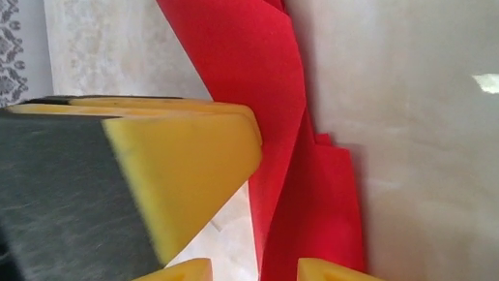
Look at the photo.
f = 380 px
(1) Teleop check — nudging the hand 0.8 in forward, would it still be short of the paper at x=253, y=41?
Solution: yes
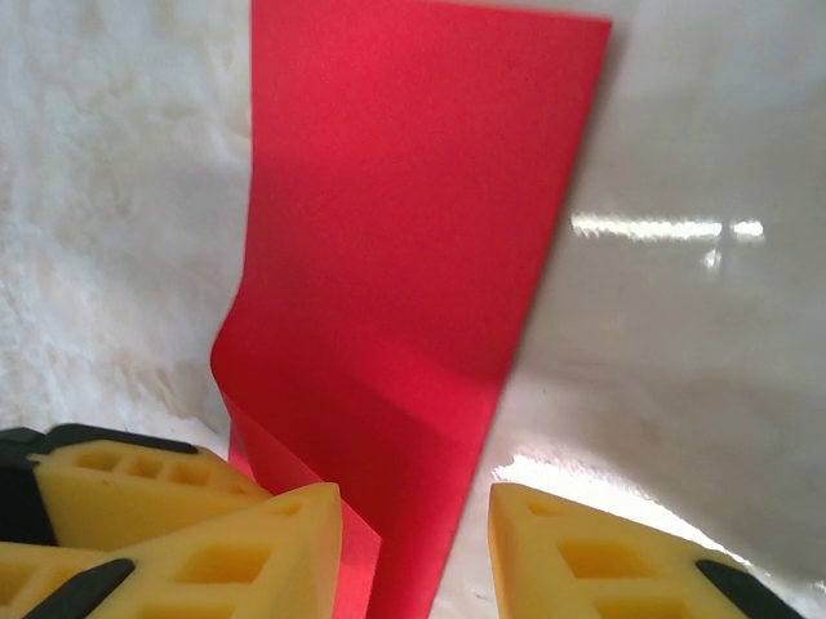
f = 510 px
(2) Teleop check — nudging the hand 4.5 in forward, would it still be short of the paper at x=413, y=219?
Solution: no
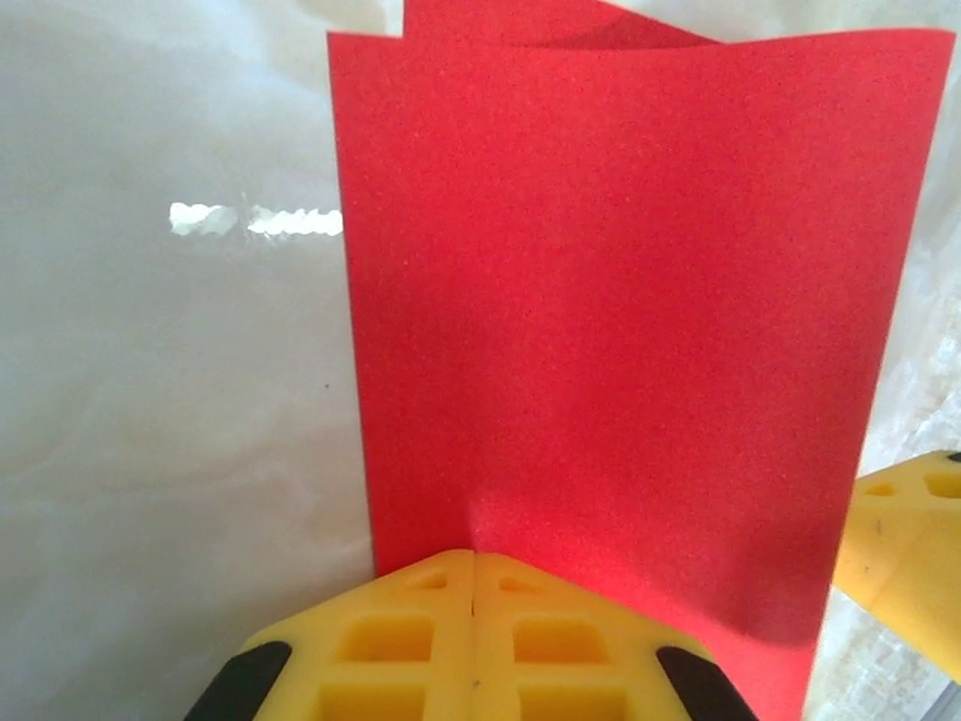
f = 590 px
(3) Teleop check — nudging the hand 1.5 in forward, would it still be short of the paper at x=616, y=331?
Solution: no
